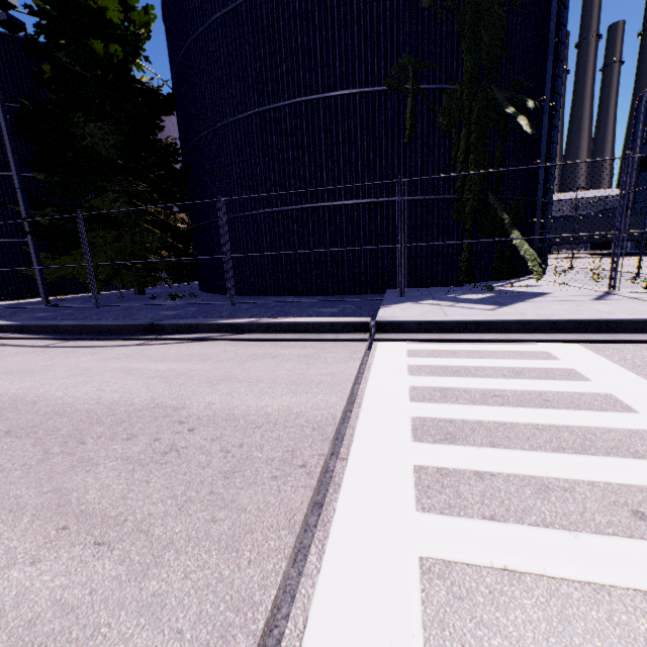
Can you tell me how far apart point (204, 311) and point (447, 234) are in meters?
7.94

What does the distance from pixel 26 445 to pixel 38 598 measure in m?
1.82

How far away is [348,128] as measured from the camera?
982 cm

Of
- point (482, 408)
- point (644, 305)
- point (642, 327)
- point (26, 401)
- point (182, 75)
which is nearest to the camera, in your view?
point (482, 408)

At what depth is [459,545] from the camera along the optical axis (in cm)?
161

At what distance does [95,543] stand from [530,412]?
3256 millimetres

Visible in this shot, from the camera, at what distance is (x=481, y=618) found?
1286mm

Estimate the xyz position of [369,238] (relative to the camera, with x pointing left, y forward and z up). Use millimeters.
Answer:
(-1483, 10430, 2754)

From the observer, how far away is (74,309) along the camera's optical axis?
1109 centimetres

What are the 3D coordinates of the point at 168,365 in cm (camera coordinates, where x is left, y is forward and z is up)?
(228, 475, -62)

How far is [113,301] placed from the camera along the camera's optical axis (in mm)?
13039

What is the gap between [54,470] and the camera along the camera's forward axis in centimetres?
239

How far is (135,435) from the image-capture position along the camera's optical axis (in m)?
2.83

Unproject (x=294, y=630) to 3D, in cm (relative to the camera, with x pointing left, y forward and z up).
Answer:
(11, 128, -121)

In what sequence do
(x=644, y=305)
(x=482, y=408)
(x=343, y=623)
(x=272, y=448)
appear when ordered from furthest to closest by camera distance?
(x=644, y=305), (x=482, y=408), (x=272, y=448), (x=343, y=623)

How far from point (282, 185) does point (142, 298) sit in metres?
7.78

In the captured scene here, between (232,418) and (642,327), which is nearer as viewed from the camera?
(232,418)

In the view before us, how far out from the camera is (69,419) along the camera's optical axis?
10.5 feet

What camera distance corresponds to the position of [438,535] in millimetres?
1672

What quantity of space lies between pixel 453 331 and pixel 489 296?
311 cm

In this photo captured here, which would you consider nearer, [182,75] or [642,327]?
[642,327]

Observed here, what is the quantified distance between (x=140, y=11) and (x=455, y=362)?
19.5 metres
